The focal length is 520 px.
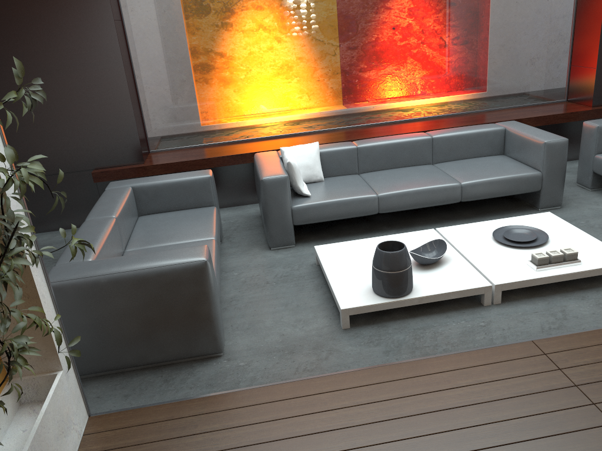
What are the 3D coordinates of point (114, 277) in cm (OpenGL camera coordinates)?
(-103, -29, -287)

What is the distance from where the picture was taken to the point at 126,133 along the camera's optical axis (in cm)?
524

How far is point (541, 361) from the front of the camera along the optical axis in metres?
2.84

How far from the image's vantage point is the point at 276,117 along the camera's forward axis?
588 centimetres

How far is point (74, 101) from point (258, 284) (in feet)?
8.93

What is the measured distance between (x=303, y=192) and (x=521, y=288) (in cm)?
191

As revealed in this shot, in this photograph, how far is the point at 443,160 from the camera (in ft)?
17.0

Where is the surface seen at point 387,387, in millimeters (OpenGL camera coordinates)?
(456, -860, -2757)

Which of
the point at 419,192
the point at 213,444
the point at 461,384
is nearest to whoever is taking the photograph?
the point at 213,444

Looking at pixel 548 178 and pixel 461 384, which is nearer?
pixel 461 384

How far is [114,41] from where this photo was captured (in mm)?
4925

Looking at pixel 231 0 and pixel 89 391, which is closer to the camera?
pixel 89 391

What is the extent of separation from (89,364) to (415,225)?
9.75ft

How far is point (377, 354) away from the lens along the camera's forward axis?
3044 mm

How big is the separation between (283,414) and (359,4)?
449 cm

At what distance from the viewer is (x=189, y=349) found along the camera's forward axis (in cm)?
310

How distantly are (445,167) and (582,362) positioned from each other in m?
2.56

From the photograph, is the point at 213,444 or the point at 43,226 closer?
the point at 213,444

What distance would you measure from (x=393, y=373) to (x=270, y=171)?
7.14 ft

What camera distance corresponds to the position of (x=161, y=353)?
308cm

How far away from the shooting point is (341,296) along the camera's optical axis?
3.40 metres

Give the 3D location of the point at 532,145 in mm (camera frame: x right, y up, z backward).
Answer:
(2098, 728, -4728)

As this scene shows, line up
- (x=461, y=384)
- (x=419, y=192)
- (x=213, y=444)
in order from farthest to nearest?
(x=419, y=192) → (x=461, y=384) → (x=213, y=444)
